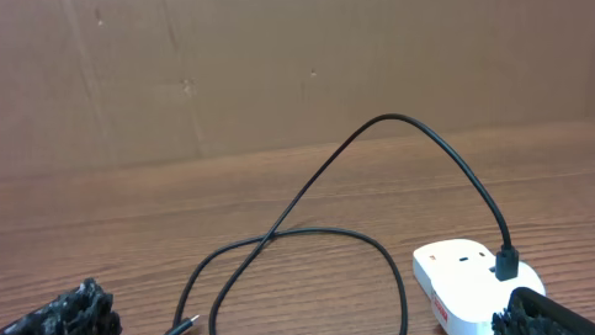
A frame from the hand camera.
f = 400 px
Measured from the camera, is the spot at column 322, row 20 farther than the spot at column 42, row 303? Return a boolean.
true
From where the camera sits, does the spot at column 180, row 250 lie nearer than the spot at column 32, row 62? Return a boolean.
true
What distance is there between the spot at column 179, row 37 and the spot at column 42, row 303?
around 37.5 cm
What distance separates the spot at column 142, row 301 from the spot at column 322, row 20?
around 42.0 cm
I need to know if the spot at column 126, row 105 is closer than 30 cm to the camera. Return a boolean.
false
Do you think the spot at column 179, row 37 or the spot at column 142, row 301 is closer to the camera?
the spot at column 142, row 301
